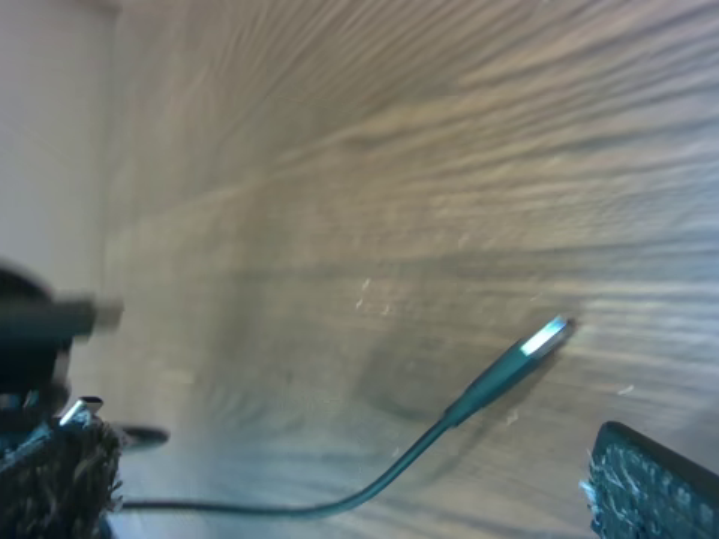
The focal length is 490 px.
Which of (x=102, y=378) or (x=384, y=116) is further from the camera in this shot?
(x=102, y=378)

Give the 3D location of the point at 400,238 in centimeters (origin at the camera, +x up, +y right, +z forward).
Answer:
(1.4, 1.9, 22.4)

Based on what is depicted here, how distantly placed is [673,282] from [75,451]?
0.147 meters

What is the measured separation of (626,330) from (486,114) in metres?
0.095

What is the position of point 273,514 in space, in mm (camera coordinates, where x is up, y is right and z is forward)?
(-158, -56, 314)

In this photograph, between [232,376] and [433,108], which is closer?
[433,108]

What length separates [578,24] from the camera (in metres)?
0.159

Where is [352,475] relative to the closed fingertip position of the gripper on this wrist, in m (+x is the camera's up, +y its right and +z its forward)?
(-0.071, -0.003, 0.153)

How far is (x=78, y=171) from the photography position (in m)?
0.789

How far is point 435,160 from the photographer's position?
209 mm

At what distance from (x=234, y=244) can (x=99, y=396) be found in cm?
58.0

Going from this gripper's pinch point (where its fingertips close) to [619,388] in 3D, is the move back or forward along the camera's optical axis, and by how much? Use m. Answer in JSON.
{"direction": "forward", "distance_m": 0.050}

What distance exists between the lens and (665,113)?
0.449 feet

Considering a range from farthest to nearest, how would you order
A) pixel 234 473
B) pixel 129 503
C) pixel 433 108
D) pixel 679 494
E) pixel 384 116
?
pixel 129 503
pixel 234 473
pixel 384 116
pixel 433 108
pixel 679 494

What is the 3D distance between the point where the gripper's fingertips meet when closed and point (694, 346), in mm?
98

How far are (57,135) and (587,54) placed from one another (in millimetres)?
841

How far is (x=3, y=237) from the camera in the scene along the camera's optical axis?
0.726m

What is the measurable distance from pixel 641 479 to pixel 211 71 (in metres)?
0.448

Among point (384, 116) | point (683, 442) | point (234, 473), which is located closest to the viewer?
point (683, 442)

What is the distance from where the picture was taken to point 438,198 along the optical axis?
0.207m

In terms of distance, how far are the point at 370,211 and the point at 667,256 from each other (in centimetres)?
13.7

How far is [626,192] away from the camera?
5.70 inches

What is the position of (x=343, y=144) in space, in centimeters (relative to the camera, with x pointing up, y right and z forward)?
(6.8, -0.8, 26.4)

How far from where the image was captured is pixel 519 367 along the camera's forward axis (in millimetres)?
167

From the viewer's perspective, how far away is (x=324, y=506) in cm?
26.7

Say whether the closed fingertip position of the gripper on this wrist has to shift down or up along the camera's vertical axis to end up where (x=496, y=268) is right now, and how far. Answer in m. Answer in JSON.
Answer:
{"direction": "up", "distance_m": 0.035}

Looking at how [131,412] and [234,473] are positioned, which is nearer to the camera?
[234,473]
